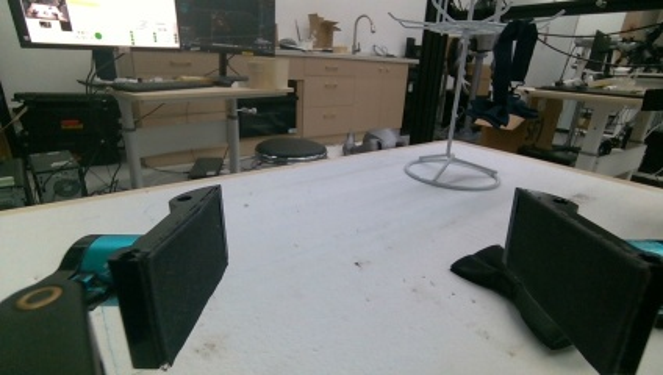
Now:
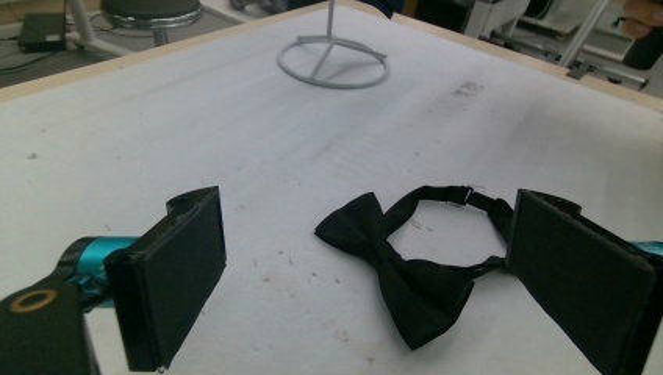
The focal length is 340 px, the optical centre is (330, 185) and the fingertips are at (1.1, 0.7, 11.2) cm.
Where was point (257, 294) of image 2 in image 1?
[407, 297]
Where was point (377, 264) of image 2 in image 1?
[509, 290]
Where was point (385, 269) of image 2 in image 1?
[518, 290]
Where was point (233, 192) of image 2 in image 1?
[381, 239]
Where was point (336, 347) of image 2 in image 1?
[479, 340]
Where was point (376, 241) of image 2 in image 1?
[506, 272]
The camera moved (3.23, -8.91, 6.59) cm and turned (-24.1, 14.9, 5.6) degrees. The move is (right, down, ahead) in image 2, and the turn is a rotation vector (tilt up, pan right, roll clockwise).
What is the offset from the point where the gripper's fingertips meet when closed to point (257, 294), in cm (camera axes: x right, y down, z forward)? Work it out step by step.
Match in image 1: (407, 297)
Lens distortion: small
With the camera's turn undone = (407, 297) rotated by (24.1, -14.9, -5.6) degrees = (318, 145)
Parallax in y = 145 - 294 = -149 px
Pixels from centre = 145 - 185 = -40 px
Depth = (focal length * move down - pixels from centre * move ahead) / parallax = (340 * (-8.91) - (-40) * 6.59) / (-149) = (-3029.4 - (-263.6)) / (-149) = -2765.8 / (-149) = 18.6 cm
Right of the camera = (x - centre x) * depth / focal length = (257 - 330) * 18.6 / 340 = -4.0 cm
Down from the camera = (y - centre y) * depth / focal length = (294 - 185) * 18.6 / 340 = 6.0 cm
From the fingertips = (right, down, depth) - fingertips = (-4.0, 6.0, 18.6) - (1.1, 0.7, 11.2) = (-5.1, 5.3, 7.4) cm
Is that point where the fingertips would close? no
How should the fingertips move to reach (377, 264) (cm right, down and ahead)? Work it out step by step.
Match in image 1: (509, 290)
Lens distortion: small
With the camera's turn undone = (509, 290) rotated by (24.1, -14.9, -5.6) degrees = (405, 129)
Parallax in y = 129 - 264 = -135 px
Pixels from centre = 129 - 185 = -56 px
Depth = (focal length * move down - pixels from centre * move ahead) / parallax = (340 * (-8.91) - (-56) * 6.59) / (-135) = (-3029.4 - (-369.04)) / (-135) = -2660.36 / (-135) = 19.7 cm
Right of the camera = (x - centre x) * depth / focal length = (377 - 330) * 19.7 / 340 = 2.7 cm
Down from the camera = (y - centre y) * depth / focal length = (264 - 185) * 19.7 / 340 = 4.6 cm
From the fingertips = (right, down, depth) - fingertips = (2.7, 4.6, 19.7) - (1.1, 0.7, 11.2) = (1.6, 3.9, 8.5) cm
Is that point where the fingertips would close? no
